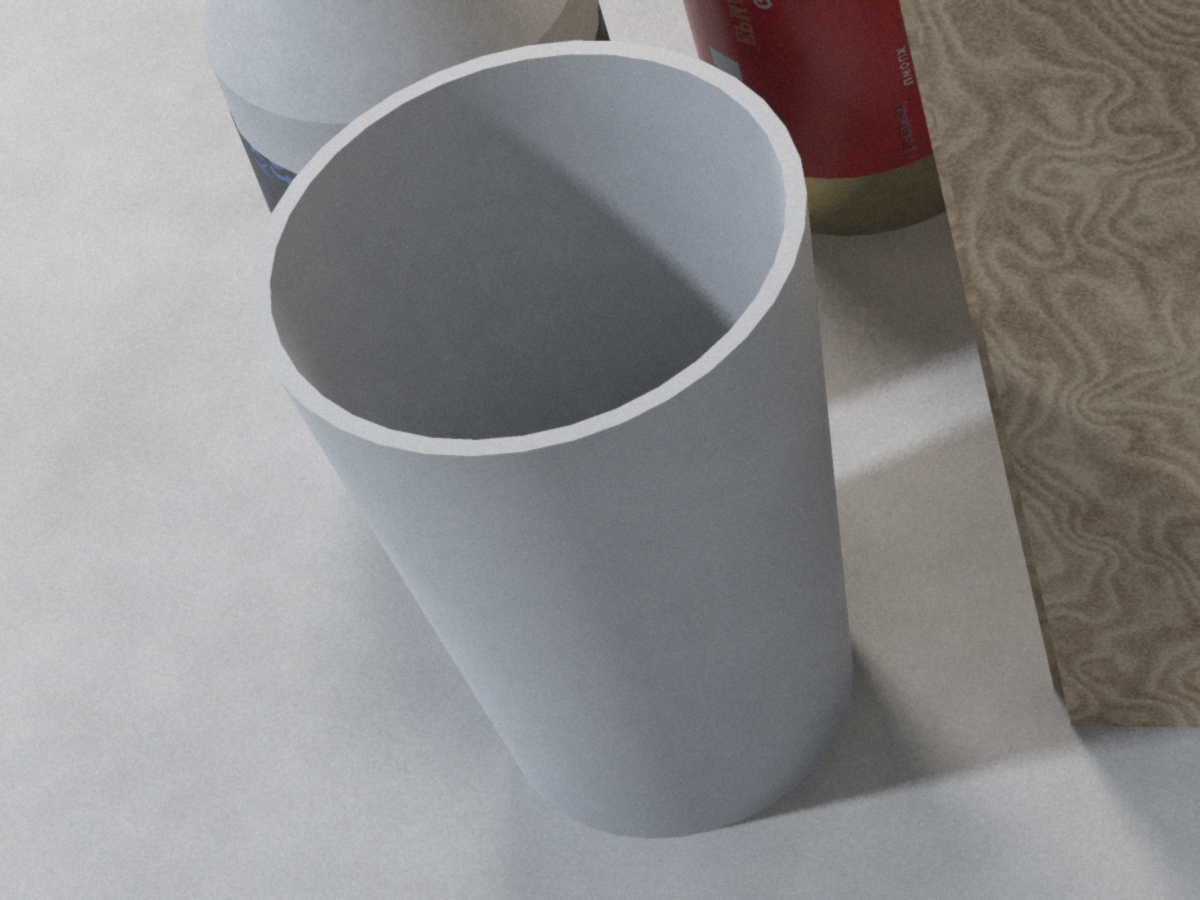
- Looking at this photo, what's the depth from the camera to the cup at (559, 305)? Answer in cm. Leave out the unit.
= 63.7
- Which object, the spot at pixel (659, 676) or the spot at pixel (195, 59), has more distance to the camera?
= spot at pixel (195, 59)
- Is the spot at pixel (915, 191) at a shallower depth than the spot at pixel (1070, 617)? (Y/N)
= N
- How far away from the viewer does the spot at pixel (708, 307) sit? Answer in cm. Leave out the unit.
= 63.0
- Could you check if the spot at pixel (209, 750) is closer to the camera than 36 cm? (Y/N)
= N
